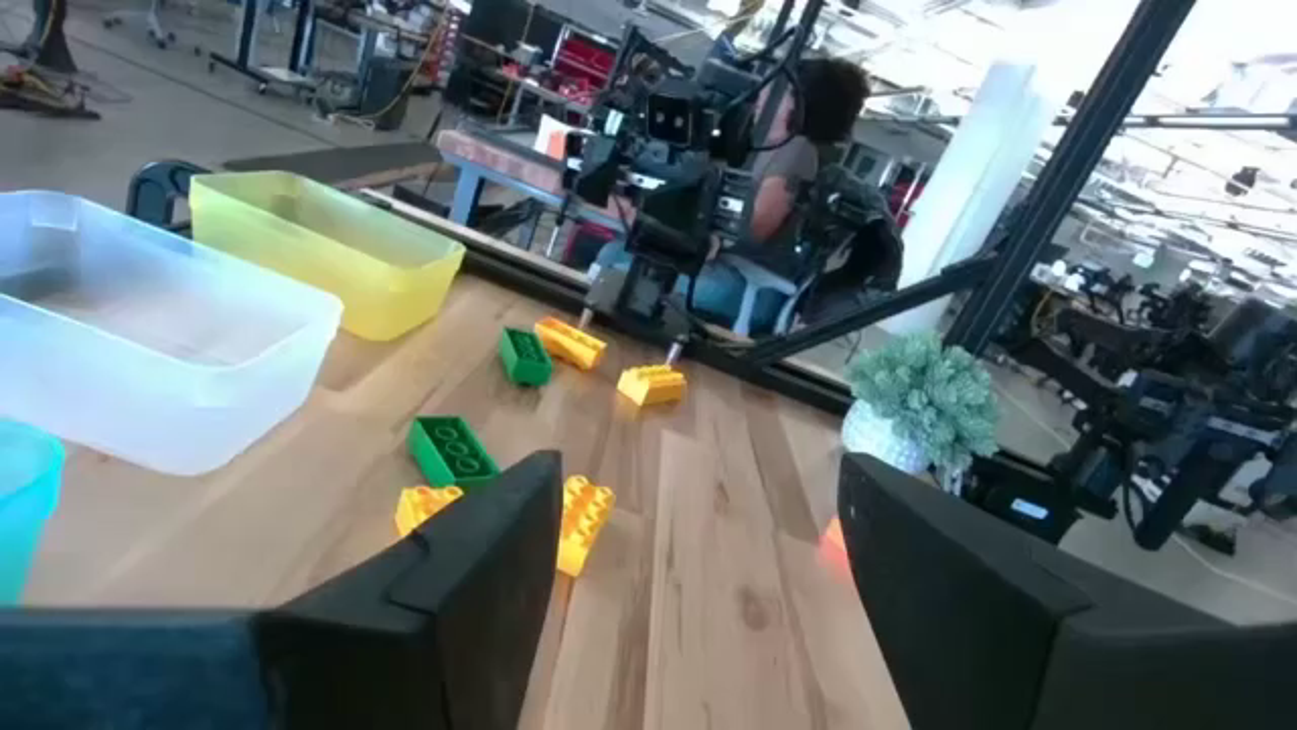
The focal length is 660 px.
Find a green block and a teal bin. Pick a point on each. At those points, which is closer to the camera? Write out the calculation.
Green block: pixel (448, 453), depth: about 38.2 cm
Teal bin: pixel (33, 477), depth: about 21.7 cm
Depths: 21.7 < 38.2
Closer: teal bin
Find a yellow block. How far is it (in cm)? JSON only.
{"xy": [651, 384], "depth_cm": 60.2}
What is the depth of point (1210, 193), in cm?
348.4
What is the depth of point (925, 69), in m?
3.685
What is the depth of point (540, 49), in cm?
371.7
